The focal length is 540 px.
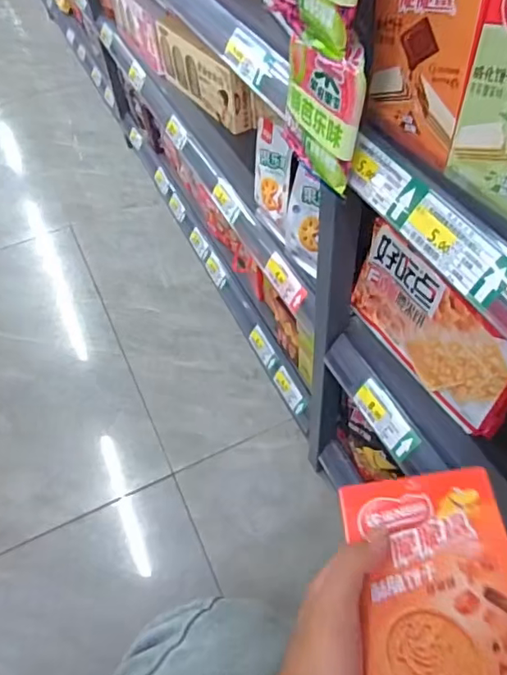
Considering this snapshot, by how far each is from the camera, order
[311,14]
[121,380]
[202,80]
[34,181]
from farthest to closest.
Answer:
[34,181], [121,380], [202,80], [311,14]

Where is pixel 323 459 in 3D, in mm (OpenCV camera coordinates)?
(110, 192, 846)

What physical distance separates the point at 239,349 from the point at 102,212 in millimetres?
627

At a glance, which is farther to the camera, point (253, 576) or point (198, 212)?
point (198, 212)

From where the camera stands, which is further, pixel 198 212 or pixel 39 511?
pixel 198 212

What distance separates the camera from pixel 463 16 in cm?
31.3

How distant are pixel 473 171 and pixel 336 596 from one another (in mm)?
279

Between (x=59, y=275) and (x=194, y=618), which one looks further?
(x=59, y=275)

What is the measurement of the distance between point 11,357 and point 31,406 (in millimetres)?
144

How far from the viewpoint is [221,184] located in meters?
0.857

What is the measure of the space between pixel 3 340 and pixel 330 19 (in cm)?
102.5

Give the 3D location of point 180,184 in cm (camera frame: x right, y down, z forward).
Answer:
(-17.1, -35.6, 124.6)

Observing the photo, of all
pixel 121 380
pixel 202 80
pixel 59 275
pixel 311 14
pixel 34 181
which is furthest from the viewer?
pixel 34 181

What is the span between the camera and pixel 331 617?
294 millimetres

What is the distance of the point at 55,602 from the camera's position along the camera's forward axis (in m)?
0.821

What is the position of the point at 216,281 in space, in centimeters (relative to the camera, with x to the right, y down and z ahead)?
(-7.4, -11.3, 108.7)

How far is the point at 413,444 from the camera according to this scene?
0.546 meters

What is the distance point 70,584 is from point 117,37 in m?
1.189

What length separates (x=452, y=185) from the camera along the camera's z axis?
374 millimetres

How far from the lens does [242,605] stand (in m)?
0.400

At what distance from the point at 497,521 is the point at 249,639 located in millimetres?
185

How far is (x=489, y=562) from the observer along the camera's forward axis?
308 mm

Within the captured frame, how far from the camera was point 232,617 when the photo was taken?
0.385 metres
